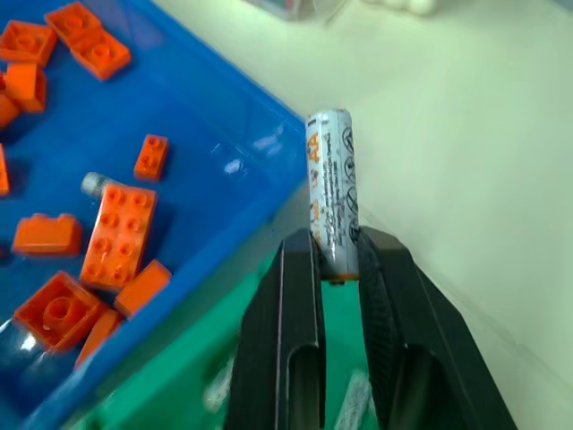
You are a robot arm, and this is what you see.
the orange brick located at [118, 239] to the slim silver-grey battery located at [335, 228] dist (millimeters):
162
grip width for the slim silver-grey battery located at [335, 228] (millimeters):
13
camera proximity the orange brick located at [118, 239] vs the slim silver-grey battery located at [335, 228]:
slim silver-grey battery
the orange brick located at [118, 239] width, estimated (millimeters):
31
the orange brick located at [118, 239] actual length (millimeters):
64
